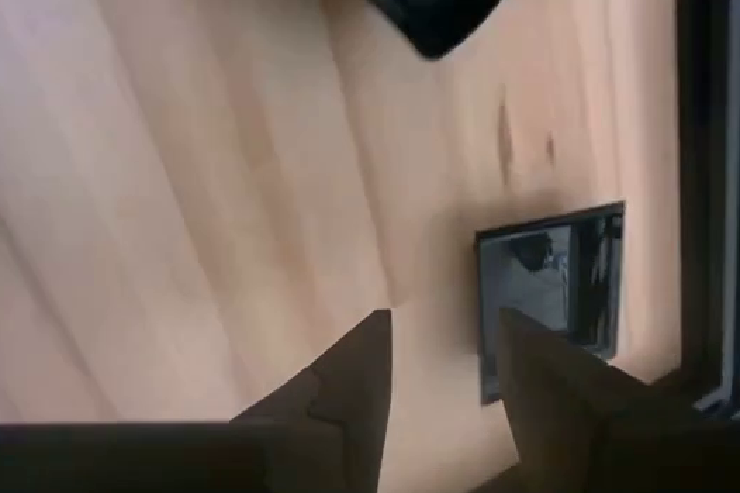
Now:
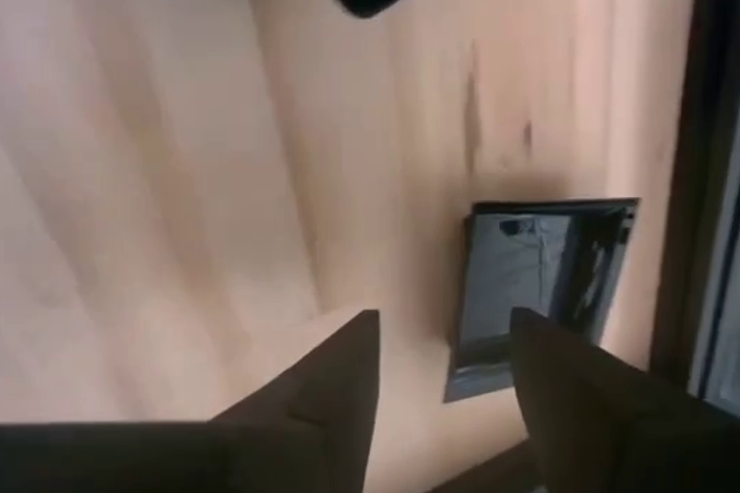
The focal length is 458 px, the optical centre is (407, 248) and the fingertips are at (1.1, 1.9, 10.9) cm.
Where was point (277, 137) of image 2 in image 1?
[357, 163]
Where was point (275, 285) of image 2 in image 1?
[354, 281]
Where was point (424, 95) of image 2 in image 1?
[466, 122]
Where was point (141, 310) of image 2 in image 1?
[252, 301]
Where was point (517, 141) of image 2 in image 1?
[542, 155]
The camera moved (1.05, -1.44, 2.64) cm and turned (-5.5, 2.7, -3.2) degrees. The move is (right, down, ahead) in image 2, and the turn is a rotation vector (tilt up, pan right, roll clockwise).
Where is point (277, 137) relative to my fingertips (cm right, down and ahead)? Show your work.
Match in image 1: (357, 163)
Lens distortion: small
With the camera's turn undone = (357, 163) rotated by (5.5, -2.7, 3.2) degrees = (340, 113)
Shift in x = 340 - 277 = 63 px
Pixels from centre = 340 - 407 = -67 px
Depth = (focal length × move right - pixels from centre × move ahead) / shift = (458 × 1.05 - (-67) × 2.64) / 63 = (480.9 - (-176.88)) / 63 = 657.78 / 63 = 10.4 cm
Right of the camera = (x - centre x) × depth / focal length = (277 - 407) × 10.4 / 458 = -3.0 cm
Down from the camera = (y - centre y) × depth / focal length = (137 - 248) × 10.4 / 458 = -2.5 cm
From the fingertips = (right, down, depth) - fingertips = (-3.0, -2.5, 10.4) - (1.1, 1.9, 10.9) = (-4.1, -4.4, -0.5) cm
If I closed now, would that point be between the fingertips? no
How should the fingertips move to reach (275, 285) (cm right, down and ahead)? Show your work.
Match in image 1: (354, 281)
Lens distortion: small
With the camera's turn undone = (354, 281) rotated by (5.5, -2.7, 3.2) degrees = (332, 233)
Shift in x = 332 - 275 = 57 px
Pixels from centre = 332 - 407 = -75 px
Depth = (focal length × move right - pixels from centre × move ahead) / shift = (458 × 1.05 - (-75) × 2.64) / 57 = (480.9 - (-198)) / 57 = 678.9 / 57 = 11.9 cm
Right of the camera = (x - centre x) × depth / focal length = (275 - 407) × 11.9 / 458 = -3.4 cm
Down from the camera = (y - centre y) × depth / focal length = (285 - 248) × 11.9 / 458 = 1.0 cm
From the fingertips = (right, down, depth) - fingertips = (-3.4, 1.0, 11.9) - (1.1, 1.9, 10.9) = (-4.5, -0.9, 1.0) cm
If I closed now, would that point be between the fingertips? maybe
